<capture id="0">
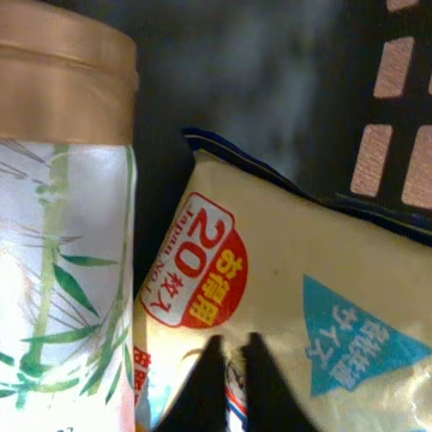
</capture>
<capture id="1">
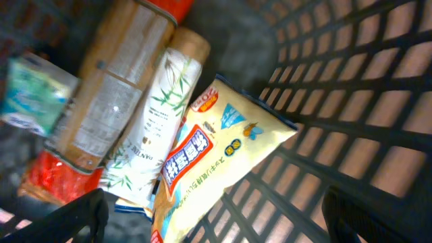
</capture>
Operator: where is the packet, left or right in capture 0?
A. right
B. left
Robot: A. right
